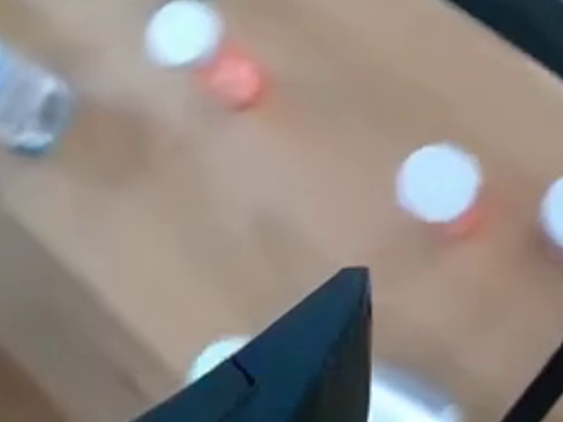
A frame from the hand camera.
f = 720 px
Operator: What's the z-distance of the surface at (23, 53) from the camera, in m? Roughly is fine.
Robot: 0.38 metres
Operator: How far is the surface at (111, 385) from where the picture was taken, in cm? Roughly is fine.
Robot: 49 centimetres
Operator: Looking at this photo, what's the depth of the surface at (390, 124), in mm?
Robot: 317 millimetres
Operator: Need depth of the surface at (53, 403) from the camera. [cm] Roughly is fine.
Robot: 50 centimetres
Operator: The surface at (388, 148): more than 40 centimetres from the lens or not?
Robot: no
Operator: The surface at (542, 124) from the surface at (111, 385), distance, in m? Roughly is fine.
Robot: 0.33 metres
